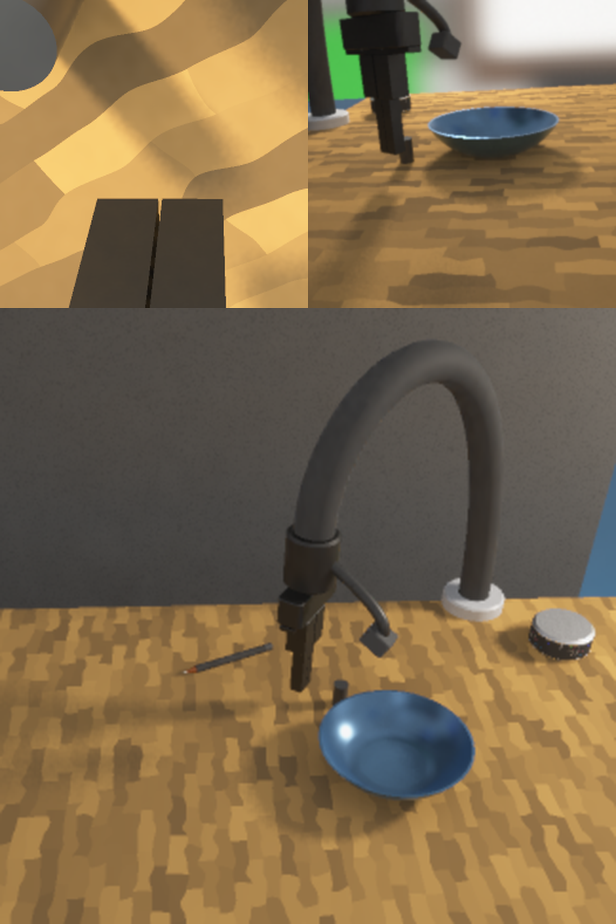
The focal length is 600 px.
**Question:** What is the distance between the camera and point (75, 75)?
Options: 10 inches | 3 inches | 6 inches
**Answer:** 6 inches

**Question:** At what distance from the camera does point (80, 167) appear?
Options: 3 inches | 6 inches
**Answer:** 6 inches

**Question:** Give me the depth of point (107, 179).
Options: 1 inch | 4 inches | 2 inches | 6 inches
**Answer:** 6 inches

